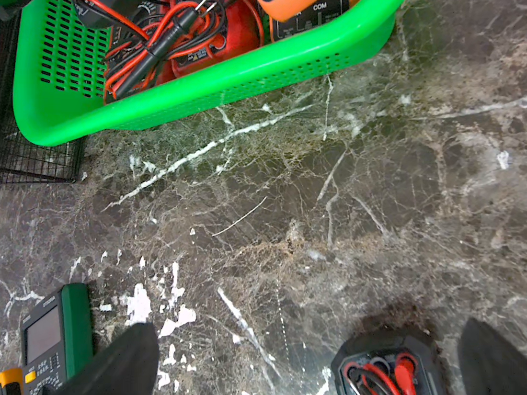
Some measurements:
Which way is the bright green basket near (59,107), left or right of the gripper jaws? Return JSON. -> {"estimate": "left"}
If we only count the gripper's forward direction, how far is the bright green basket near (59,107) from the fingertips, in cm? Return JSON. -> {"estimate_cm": 23.4}
